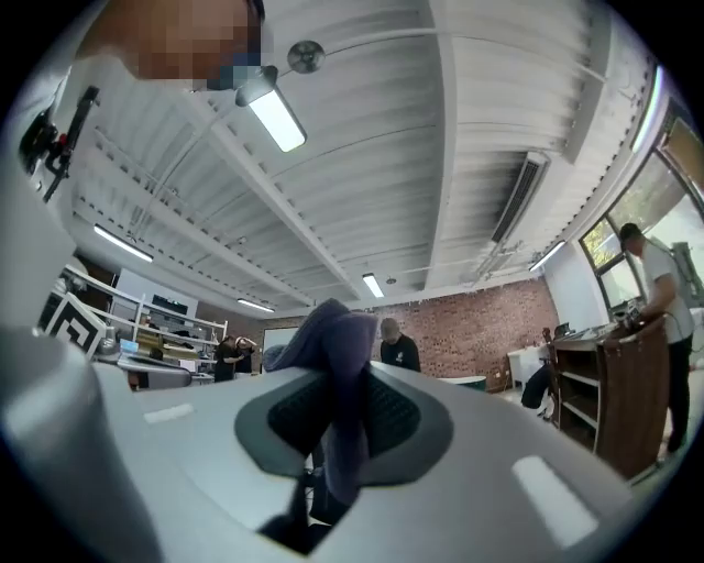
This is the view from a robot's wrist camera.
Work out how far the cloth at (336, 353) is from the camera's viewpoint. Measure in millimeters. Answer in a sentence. The cloth at (336, 353) is at a depth of 88 millimeters.
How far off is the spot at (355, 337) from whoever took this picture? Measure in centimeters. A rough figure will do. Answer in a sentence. Along the camera's viewing axis, the spot at (355, 337) is 9 centimeters out.
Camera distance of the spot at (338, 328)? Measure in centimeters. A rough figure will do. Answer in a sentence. The z-distance from the camera to the spot at (338, 328) is 9 centimeters.
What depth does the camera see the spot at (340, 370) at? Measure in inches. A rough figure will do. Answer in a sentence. In camera coordinates, the spot at (340, 370) has a depth of 3 inches.
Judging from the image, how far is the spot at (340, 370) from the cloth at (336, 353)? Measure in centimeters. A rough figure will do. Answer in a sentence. The direct distance between the spot at (340, 370) and the cloth at (336, 353) works out to 1 centimeter.
